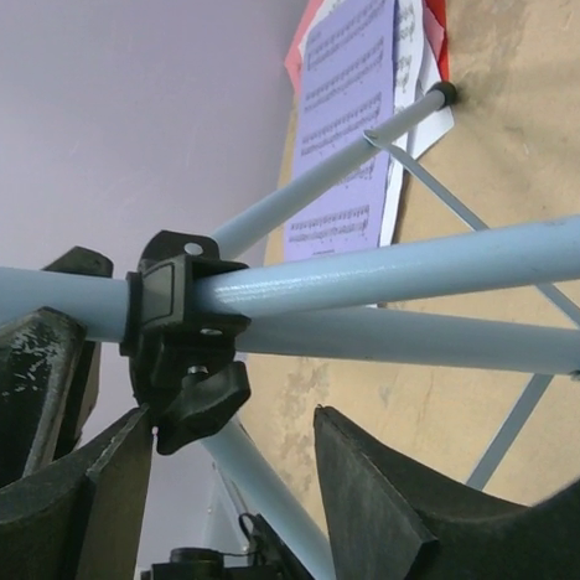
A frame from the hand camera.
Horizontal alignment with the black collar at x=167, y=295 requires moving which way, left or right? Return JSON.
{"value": "left"}
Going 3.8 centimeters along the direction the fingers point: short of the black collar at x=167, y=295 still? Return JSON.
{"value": false}
